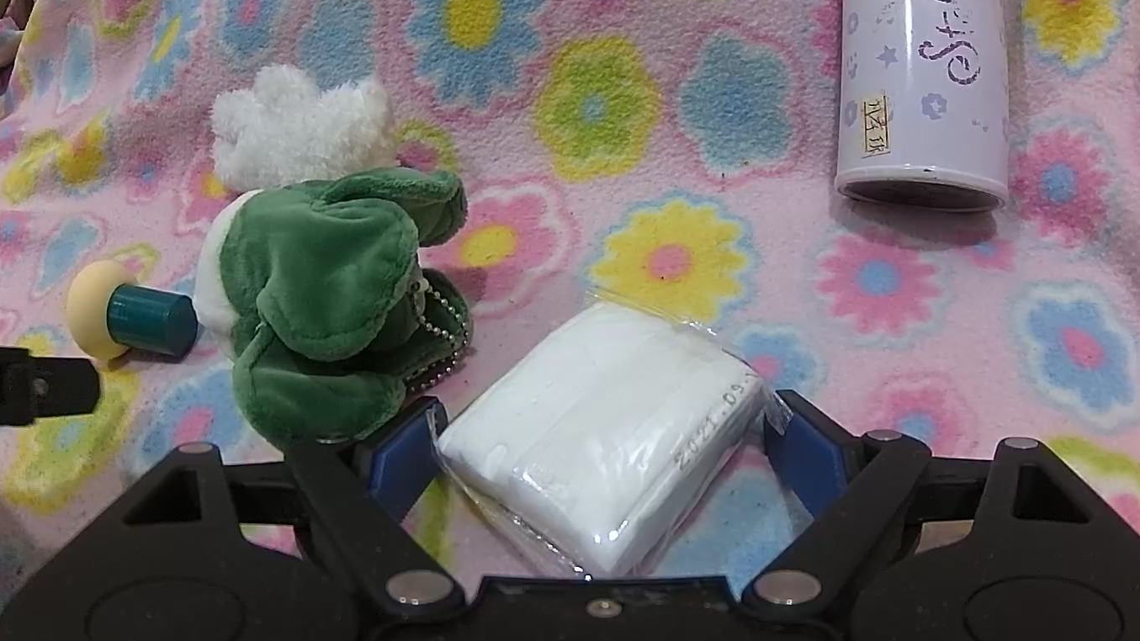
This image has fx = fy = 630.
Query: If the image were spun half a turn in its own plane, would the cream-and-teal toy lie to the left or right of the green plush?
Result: right
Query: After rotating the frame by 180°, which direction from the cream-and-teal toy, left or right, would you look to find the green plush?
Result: left
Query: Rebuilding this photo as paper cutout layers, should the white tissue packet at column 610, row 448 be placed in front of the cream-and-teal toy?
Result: yes
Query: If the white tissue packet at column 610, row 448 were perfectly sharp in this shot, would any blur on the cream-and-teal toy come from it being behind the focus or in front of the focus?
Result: behind the focus
